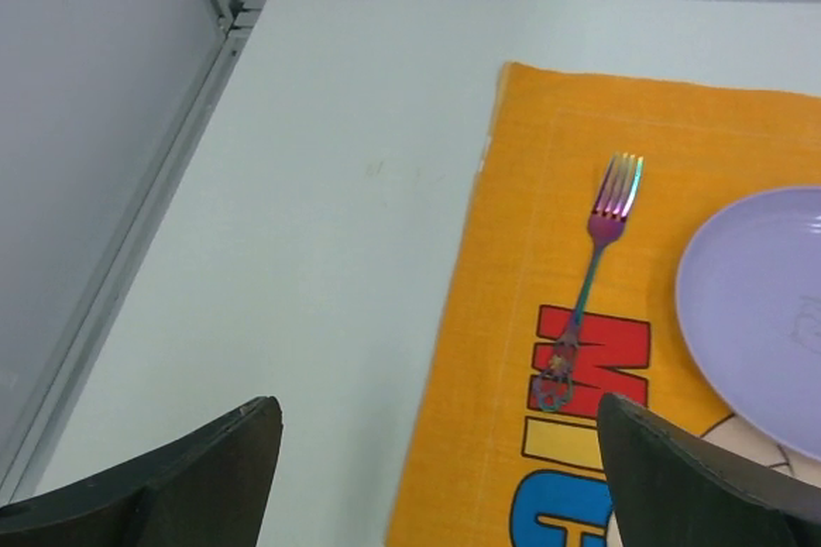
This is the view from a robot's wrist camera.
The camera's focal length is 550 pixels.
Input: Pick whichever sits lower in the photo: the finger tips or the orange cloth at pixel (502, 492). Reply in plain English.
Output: The orange cloth at pixel (502, 492) is lower in the photo.
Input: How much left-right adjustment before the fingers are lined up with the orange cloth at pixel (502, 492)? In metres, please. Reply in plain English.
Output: For the orange cloth: 0.039m right.
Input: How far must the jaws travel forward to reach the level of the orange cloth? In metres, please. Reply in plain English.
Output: Approx. 0.059m.
